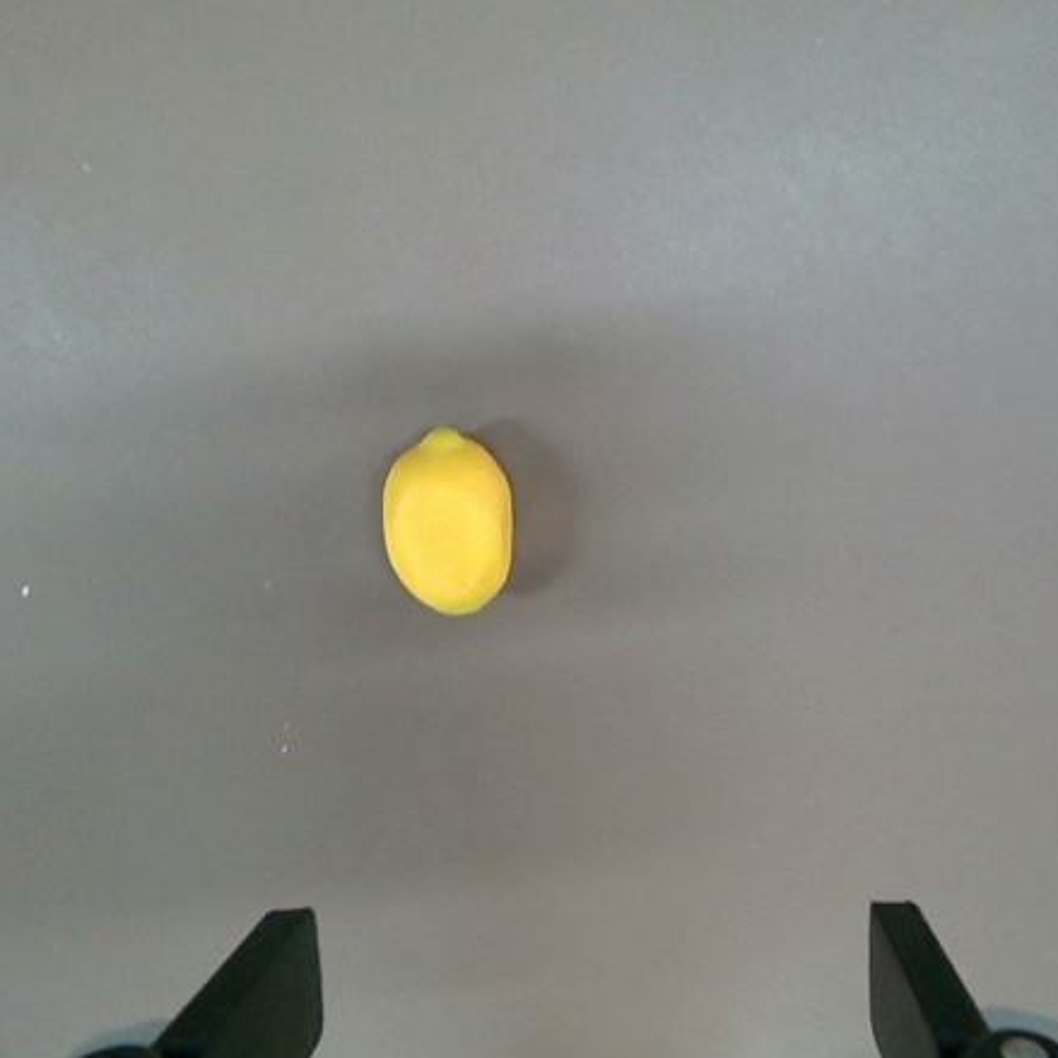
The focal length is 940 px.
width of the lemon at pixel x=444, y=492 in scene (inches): 2.4
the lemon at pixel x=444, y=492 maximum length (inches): 3.6
